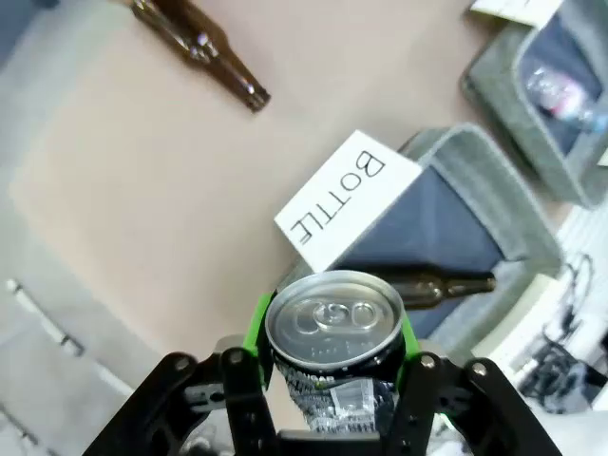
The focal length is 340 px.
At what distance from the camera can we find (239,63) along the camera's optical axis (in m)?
0.315

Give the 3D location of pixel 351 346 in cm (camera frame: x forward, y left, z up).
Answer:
(11.8, -1.7, -4.0)

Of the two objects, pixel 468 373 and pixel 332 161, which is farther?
pixel 332 161

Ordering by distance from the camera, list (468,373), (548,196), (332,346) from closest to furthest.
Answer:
(468,373), (332,346), (548,196)

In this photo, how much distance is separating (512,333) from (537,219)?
130 mm

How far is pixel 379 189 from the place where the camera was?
0.991 ft

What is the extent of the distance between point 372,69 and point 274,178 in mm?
167

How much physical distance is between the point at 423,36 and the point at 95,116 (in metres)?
0.403

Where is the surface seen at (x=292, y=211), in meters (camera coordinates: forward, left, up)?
(0.351, 0.012, 0.022)

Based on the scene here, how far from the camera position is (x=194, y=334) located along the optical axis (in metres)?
0.392

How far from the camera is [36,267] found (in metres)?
0.374

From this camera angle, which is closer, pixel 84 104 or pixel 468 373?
pixel 468 373

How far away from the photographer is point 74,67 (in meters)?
0.326

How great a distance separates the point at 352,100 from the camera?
1.181ft

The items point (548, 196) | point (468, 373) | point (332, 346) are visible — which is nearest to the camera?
point (468, 373)

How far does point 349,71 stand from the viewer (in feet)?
1.161

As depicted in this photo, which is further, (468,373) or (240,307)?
(240,307)

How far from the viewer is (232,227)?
37.4cm

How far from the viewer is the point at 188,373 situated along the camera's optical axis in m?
0.099

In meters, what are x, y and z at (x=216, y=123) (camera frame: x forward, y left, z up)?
(0.354, 0.095, 0.118)

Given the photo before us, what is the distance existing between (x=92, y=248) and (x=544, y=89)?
0.628 meters

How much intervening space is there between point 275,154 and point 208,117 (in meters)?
0.085

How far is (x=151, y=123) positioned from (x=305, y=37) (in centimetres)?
19.7
